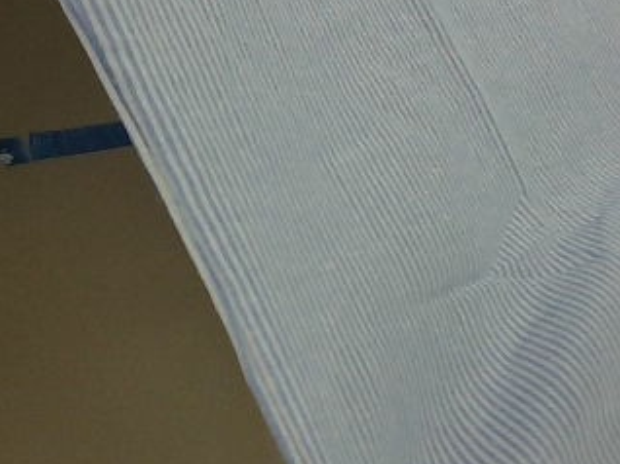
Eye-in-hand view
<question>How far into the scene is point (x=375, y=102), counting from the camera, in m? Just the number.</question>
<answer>0.284</answer>
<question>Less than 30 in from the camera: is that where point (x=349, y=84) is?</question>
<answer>Yep</answer>
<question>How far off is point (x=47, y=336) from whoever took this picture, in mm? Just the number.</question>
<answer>342</answer>
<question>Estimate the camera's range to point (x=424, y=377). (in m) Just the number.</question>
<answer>0.261</answer>
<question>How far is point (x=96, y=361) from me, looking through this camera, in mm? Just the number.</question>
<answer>357</answer>
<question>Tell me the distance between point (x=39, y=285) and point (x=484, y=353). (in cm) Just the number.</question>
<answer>16.3</answer>
